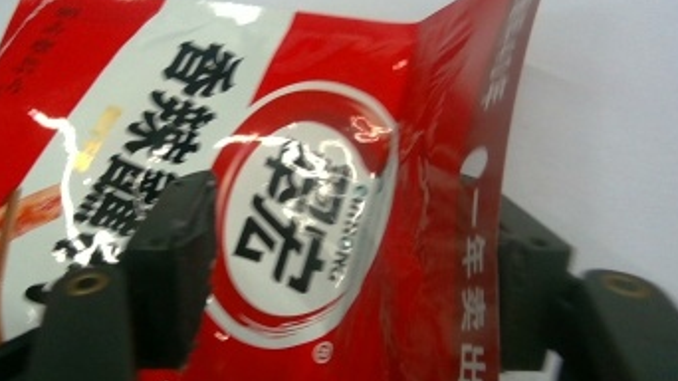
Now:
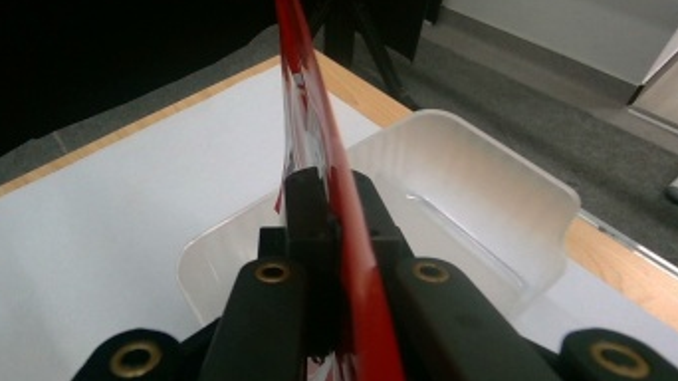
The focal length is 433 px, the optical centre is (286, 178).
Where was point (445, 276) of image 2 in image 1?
on the gripper
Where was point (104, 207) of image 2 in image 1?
out of view
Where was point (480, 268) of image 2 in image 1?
out of view
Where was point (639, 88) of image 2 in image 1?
out of view
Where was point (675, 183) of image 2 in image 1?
out of view
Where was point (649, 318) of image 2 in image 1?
out of view
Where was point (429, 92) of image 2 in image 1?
out of view
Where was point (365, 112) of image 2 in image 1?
out of view
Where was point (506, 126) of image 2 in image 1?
out of view
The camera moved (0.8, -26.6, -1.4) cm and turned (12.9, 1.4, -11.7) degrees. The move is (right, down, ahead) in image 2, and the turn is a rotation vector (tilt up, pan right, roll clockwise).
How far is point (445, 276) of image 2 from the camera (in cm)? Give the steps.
In image 1: it moves with the camera, so can't triangulate
Depth by eye ≈ 6.9 cm
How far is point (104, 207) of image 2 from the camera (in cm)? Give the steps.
In image 1: out of view, so can't triangulate
Depth by eye ≈ 40.3 cm
